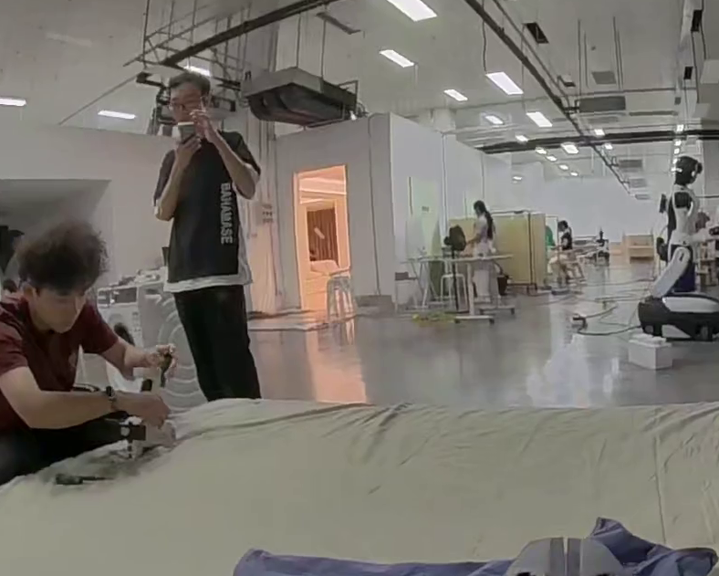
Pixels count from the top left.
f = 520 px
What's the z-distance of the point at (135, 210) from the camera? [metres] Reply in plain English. From the lens, the point at (135, 210) is about 7.519 m away.
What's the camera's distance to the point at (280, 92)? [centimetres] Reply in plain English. The depth of the point at (280, 92) is 728.7 cm.
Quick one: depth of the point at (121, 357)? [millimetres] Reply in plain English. The z-distance from the camera to the point at (121, 357) is 1523 mm.
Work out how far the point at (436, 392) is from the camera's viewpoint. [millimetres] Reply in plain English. Looking through the camera, the point at (436, 392) is about 3331 mm away.
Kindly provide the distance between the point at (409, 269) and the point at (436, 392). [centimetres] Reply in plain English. The point at (409, 269) and the point at (436, 392) are 446.6 cm apart.
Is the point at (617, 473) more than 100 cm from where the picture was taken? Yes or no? No.
